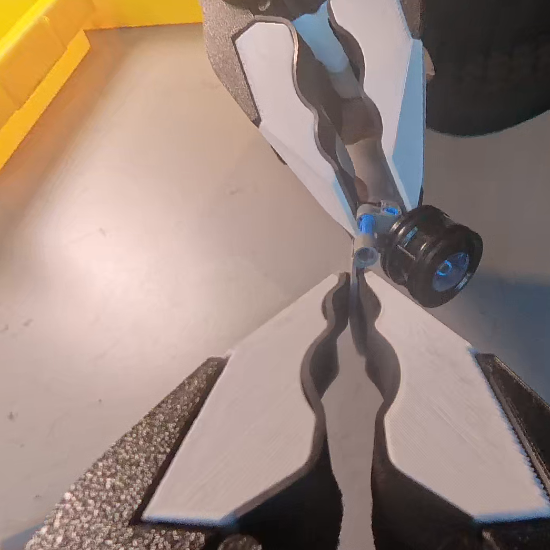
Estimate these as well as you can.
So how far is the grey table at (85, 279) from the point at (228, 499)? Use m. ~0.23 meters
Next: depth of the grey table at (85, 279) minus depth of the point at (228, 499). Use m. ~0.21 meters
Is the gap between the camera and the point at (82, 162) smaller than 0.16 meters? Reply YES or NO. NO
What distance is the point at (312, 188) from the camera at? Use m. ~0.17 meters
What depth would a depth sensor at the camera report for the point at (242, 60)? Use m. ~0.19 meters
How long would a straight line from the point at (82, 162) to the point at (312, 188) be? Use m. ~0.23 meters
